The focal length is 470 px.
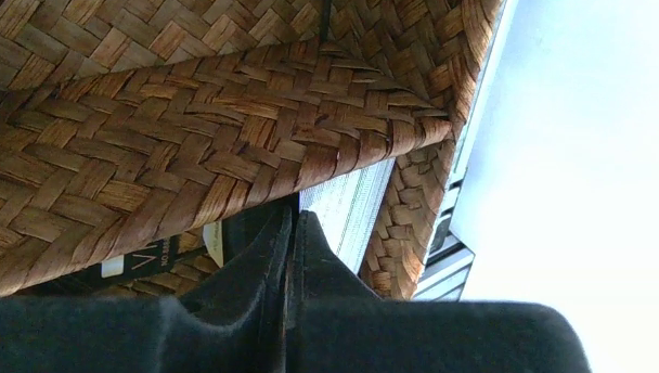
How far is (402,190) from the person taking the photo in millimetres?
165

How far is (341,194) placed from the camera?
159mm

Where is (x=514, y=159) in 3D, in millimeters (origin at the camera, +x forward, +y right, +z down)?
(358, 139, -20)

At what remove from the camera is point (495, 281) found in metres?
0.426

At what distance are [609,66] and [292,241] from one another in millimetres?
248

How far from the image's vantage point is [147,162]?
0.114 metres

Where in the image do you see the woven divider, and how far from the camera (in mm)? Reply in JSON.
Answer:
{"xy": [171, 151], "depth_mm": 118}

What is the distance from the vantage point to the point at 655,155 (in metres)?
0.274

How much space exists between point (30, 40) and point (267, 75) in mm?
70

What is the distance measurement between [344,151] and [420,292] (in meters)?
0.314

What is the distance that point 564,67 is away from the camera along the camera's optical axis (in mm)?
298

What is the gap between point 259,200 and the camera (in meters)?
0.109

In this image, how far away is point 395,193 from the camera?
0.168 meters

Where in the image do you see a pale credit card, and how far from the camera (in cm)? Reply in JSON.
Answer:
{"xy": [347, 208], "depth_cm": 16.6}

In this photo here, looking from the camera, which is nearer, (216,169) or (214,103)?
(216,169)

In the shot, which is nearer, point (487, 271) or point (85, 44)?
point (85, 44)

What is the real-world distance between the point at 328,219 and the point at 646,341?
0.280 meters

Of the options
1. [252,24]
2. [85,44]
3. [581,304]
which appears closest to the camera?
[85,44]

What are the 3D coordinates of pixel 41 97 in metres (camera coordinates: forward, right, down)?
(0.133, -0.085, -0.026)
